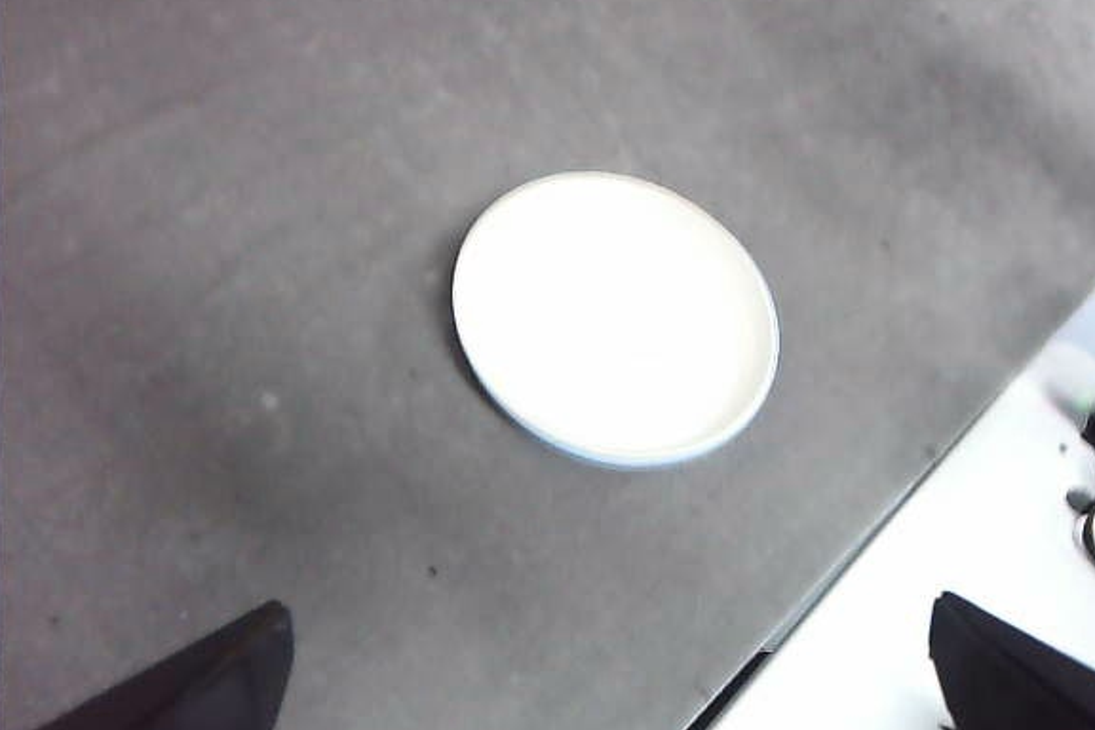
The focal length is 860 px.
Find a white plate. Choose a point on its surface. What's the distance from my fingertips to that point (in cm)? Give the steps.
Where the fingertips would meet: at (621, 621), depth ≈ 12.3 cm
White plate: at (614, 316), depth ≈ 55.3 cm
Ahead = object depth − fingertip depth = 55.3 − 12.3 = 43.0 cm
Right of the fingertips ≈ -0.1 cm
Down from the fingertips ≈ -9.2 cm
Distance = √(ahead² + right² + down²) = √(43.0² + (-0.1)² + (-9.2)²) = 44.0 cm
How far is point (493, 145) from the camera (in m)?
0.606
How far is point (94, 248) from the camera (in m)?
0.515
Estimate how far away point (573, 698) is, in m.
0.460
